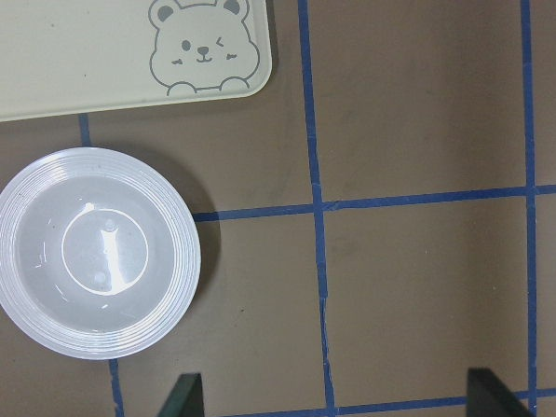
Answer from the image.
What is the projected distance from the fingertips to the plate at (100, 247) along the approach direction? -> Roughly 0.316m ahead of the tips.
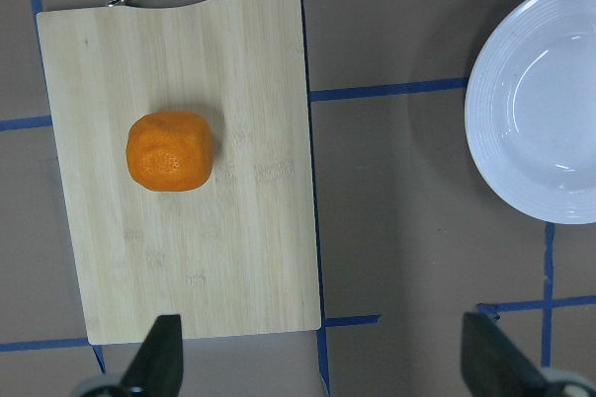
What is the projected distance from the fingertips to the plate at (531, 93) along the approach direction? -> Roughly 0.284m ahead of the tips.
